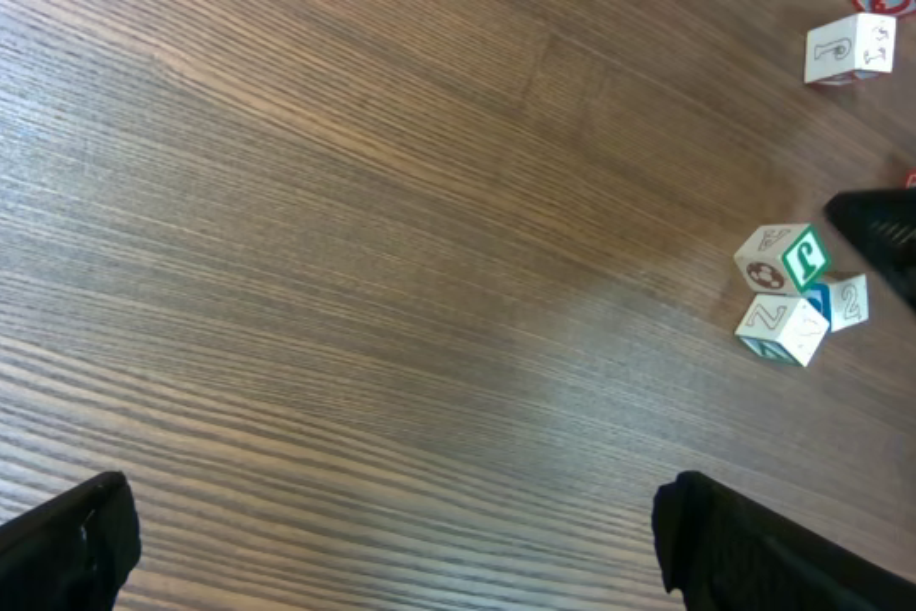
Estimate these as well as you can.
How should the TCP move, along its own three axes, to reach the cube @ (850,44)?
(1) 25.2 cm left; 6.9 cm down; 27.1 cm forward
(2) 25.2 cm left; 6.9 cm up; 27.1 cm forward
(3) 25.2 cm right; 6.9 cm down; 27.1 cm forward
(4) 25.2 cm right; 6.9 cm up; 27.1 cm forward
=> 4
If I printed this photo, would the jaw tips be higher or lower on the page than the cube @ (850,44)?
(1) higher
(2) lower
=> 2
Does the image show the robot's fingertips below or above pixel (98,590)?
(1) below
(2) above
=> 2
